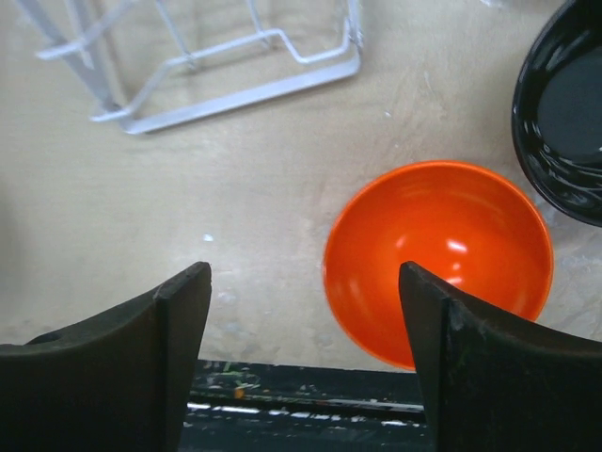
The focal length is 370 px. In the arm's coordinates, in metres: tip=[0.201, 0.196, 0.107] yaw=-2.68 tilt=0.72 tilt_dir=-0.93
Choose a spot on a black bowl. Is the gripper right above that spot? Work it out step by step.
Black bowl: pixel (564, 104)
Spot straight below the gripper: (328, 227)
Offset right in the picture: about 0.128 m
Offset up in the picture: about 0.074 m
Picture right, in the arm's axes = (cos(yaw), sin(yaw)) = (cos(-2.68), sin(-2.68)) = (-0.895, -0.445)
Picture up, in the arm's axes = (-sin(yaw), cos(yaw)) = (0.445, -0.895)
Move = offset right * picture right + offset up * picture up = 0.128 * (-0.895, -0.445) + 0.074 * (0.445, -0.895) = (-0.082, -0.123) m
New position = tip + move = (0.201, 0.196) + (-0.082, -0.123) = (0.119, 0.073) m
Distance to move = sqrt((-0.082)^2 + (-0.123)^2) = 0.148 m
Lined up (within 0.02 m)? 0.148 >= 0.02, so no
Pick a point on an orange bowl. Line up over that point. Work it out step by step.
Orange bowl: pixel (438, 259)
Spot straight below the gripper: (328, 227)
Offset right in the picture: about 0.067 m
Offset up in the picture: about -0.014 m
Picture right, in the arm's axes = (cos(yaw), sin(yaw)) = (cos(-2.68), sin(-2.68)) = (-0.895, -0.445)
Picture up, in the arm's axes = (-sin(yaw), cos(yaw)) = (0.445, -0.895)
Move = offset right * picture right + offset up * picture up = 0.067 * (-0.895, -0.445) + (-0.014) * (0.445, -0.895) = (-0.066, -0.017) m
New position = tip + move = (0.201, 0.196) + (-0.066, -0.017) = (0.135, 0.179) m
Distance to move = sqrt((-0.066)^2 + (-0.017)^2) = 0.068 m
Lined up already (within 0.02 m)? 0.068 >= 0.02, so no
